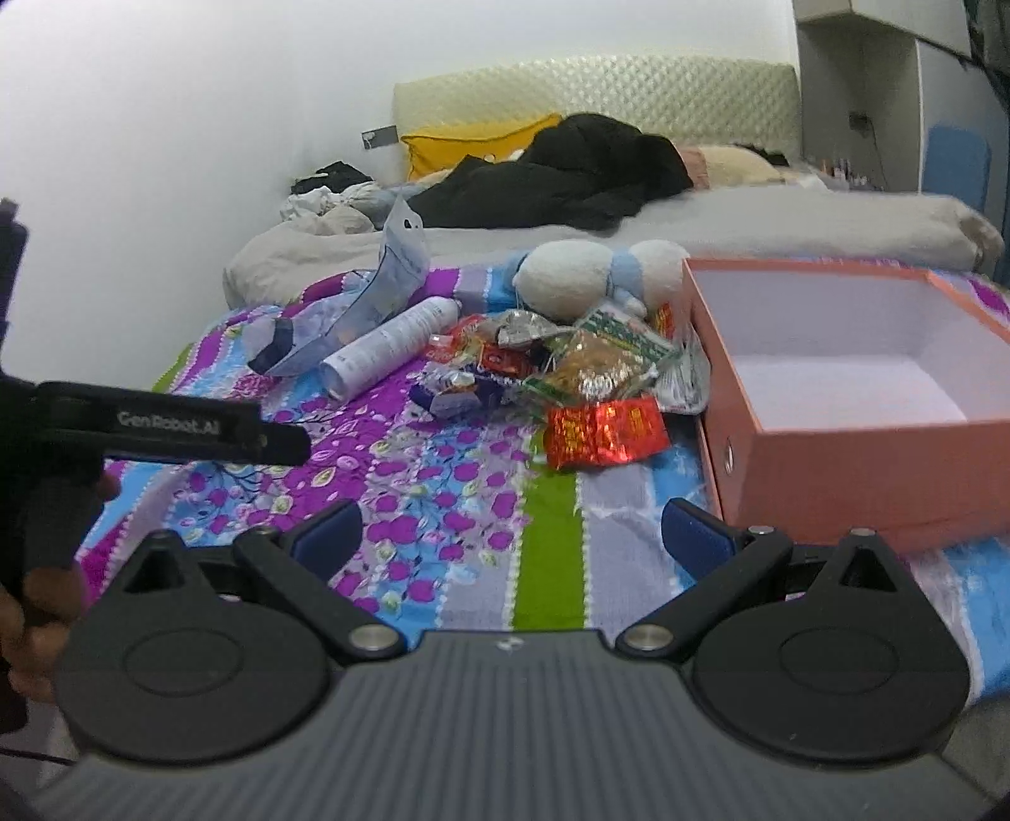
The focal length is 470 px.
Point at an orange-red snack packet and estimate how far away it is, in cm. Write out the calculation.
Location: (622, 431)
Edges: (544, 441), (665, 426)
Size in pixels = √((665 − 544)² + (441 − 426)²) = 122 px
True size ≈ 10.3 cm
Depth = focal length × true size / size in pixels = 470 × 10.3 / 122 = 39.7 cm
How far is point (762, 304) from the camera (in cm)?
46.8
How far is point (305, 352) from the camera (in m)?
0.531
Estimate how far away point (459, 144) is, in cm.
171.8
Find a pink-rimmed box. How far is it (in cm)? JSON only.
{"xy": [860, 403], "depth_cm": 39.7}
